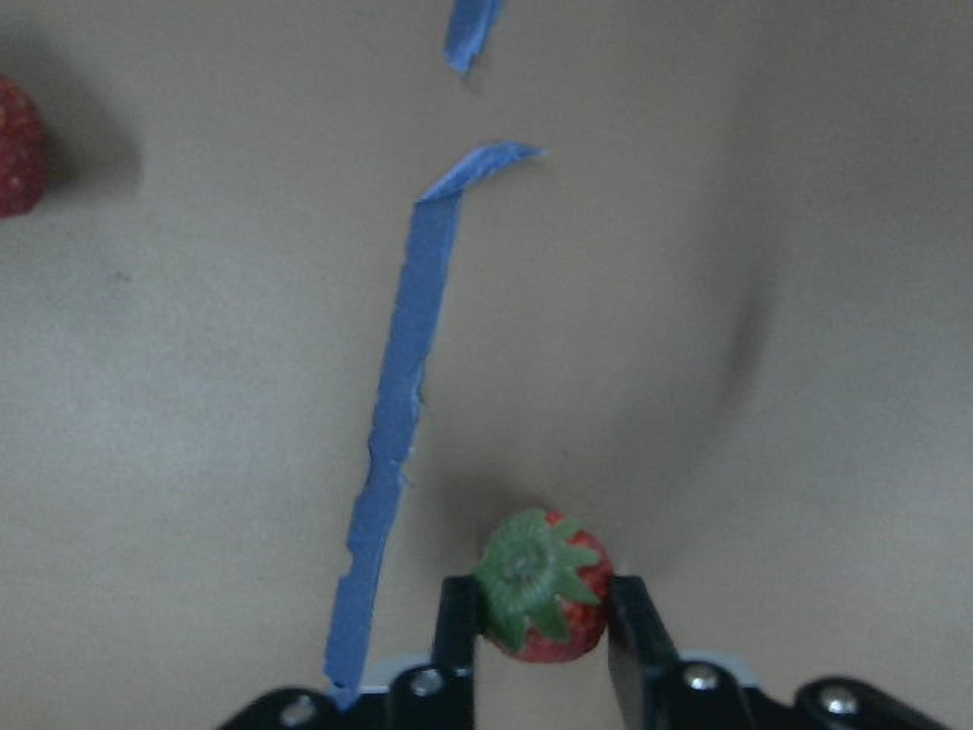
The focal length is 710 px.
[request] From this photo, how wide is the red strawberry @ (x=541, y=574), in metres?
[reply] I'd put it at 0.028 metres.
